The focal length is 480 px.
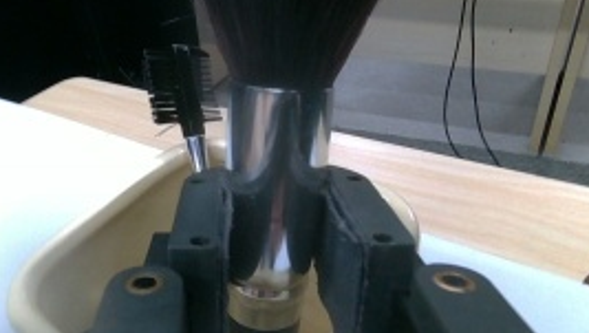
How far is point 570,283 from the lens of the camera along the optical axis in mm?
232

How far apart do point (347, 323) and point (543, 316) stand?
173mm

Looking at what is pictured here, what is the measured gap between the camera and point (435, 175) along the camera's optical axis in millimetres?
338

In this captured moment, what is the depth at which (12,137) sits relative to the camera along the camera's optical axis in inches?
15.29

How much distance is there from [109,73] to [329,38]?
1495 millimetres

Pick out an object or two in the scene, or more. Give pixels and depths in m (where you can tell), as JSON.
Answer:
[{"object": "cup", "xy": [95, 278]}, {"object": "big brush", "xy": [283, 80], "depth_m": 0.079}, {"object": "small brush", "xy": [184, 89]}]

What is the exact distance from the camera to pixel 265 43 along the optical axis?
3.02 inches

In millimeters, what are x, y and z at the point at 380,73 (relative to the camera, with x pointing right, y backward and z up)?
(248, -1474, 274)

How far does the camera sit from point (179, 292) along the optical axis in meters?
0.065

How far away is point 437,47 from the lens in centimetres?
134.8

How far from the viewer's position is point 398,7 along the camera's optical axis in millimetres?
1327

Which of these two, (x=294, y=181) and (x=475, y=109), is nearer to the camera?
(x=294, y=181)

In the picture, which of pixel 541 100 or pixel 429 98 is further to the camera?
pixel 429 98

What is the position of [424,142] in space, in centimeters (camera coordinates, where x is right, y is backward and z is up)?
(38.9, -152.9, 7.3)

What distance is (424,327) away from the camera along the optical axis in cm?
6.7

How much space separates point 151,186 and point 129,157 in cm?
22.1

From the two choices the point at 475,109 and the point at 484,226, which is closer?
the point at 484,226

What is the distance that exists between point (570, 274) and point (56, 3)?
4.721 ft
